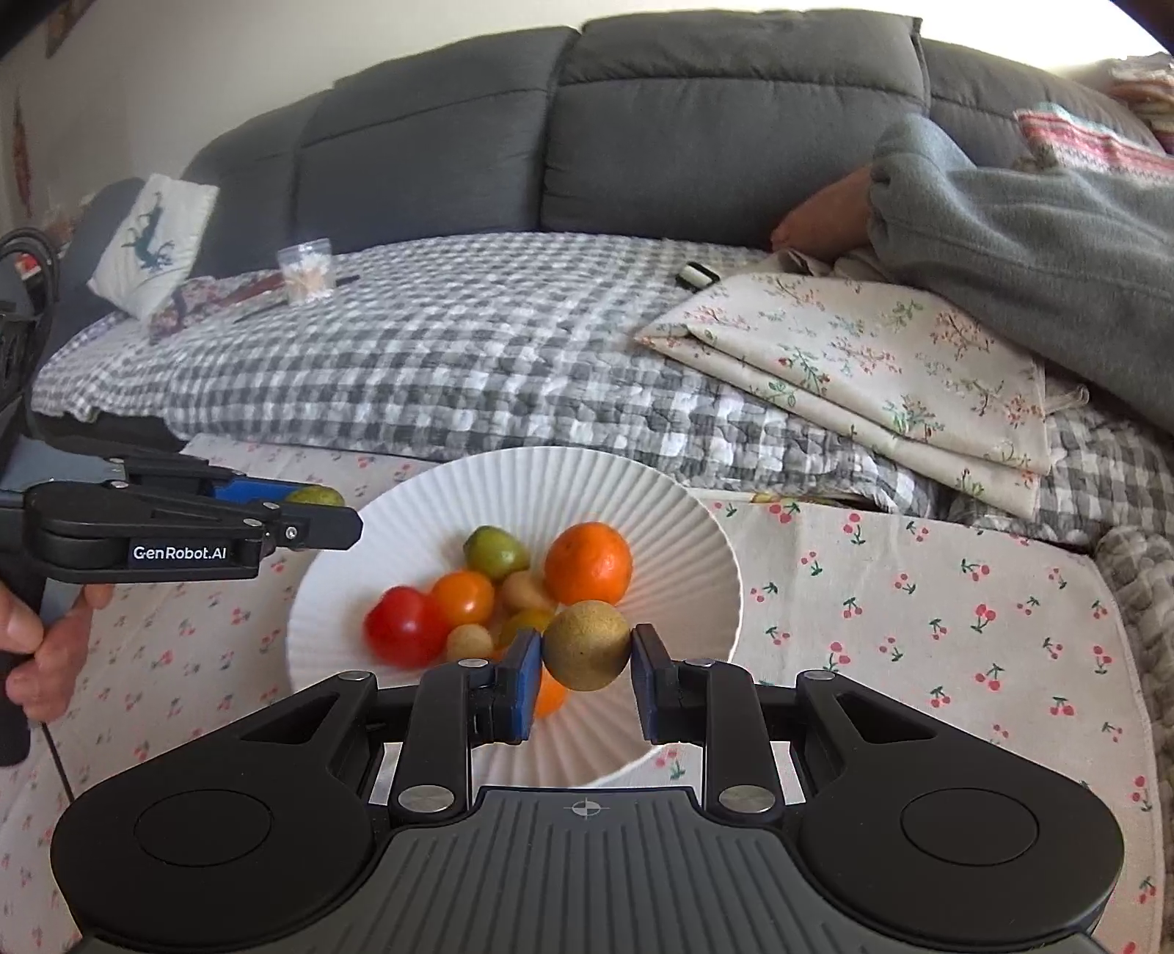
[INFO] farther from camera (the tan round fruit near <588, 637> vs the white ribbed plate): white ribbed plate
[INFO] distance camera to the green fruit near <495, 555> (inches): 10.9
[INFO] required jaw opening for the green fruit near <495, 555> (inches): 1.3
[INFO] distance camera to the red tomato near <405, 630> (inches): 9.0
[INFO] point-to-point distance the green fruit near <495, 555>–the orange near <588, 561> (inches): 2.2
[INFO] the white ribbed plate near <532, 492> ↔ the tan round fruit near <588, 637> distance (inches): 7.5
